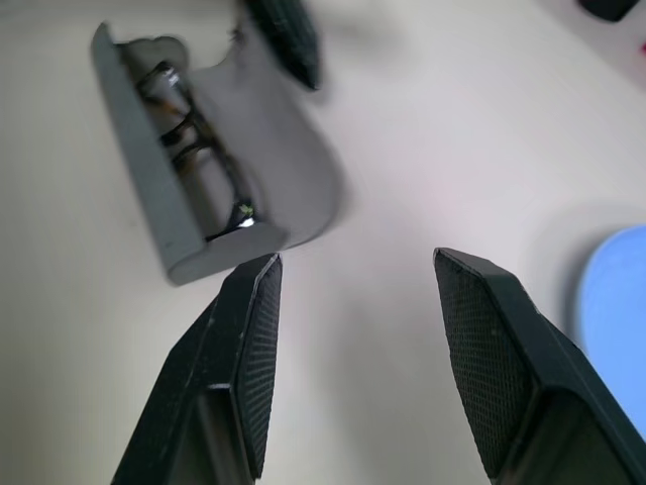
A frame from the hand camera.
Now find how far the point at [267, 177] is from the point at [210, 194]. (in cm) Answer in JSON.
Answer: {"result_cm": 3.6}
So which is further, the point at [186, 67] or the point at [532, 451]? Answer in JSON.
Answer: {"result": "point at [186, 67]"}
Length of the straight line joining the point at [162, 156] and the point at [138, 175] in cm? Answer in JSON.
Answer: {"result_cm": 1.5}
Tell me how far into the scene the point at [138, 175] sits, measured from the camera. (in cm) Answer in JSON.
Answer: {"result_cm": 19.5}
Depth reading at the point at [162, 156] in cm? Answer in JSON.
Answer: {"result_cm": 19.6}
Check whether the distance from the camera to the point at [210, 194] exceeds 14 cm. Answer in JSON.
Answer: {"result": true}
